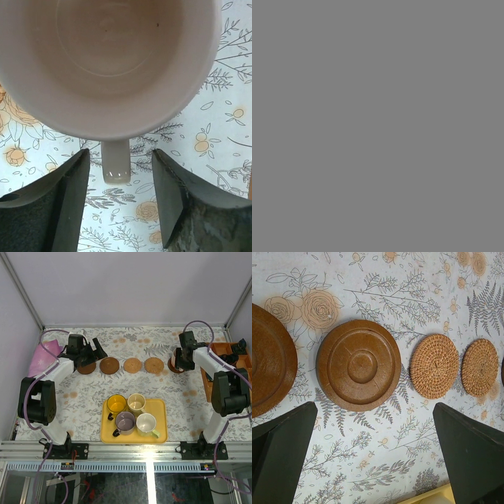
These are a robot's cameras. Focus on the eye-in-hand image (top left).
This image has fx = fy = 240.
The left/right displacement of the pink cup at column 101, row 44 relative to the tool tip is 11 millimeters left.
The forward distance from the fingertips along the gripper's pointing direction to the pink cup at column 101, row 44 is 37 millimeters.
